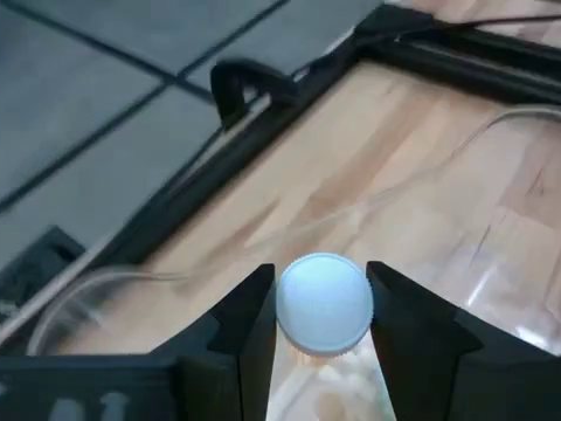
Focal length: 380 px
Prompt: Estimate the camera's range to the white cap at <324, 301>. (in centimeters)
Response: 10.0

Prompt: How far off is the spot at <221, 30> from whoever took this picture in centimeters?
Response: 210.6

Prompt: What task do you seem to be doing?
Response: You seem to be gripping or handling a round, pale cap.

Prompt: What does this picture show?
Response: A round, pale white-blue cap is between two black gripper fingers, above a wooden surface with a clear plastic-looking item on it.

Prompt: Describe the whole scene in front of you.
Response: Your black gripper fingers are on either side of a round, pale cap-like object near the bottom of the view. Behind it is a light wood surface with a clear, shiny plastic-looking item on it, bordered by a black frame with a cable along it. Grey floor tiles with dark lines between them are visible at the upper left.

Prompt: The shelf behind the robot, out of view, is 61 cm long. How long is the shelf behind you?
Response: 61 cm

